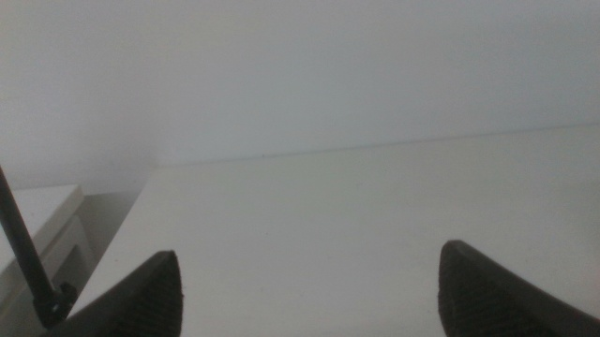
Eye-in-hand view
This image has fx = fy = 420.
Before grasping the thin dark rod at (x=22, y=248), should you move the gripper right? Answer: no
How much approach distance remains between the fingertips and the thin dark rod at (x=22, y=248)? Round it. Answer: 27 centimetres
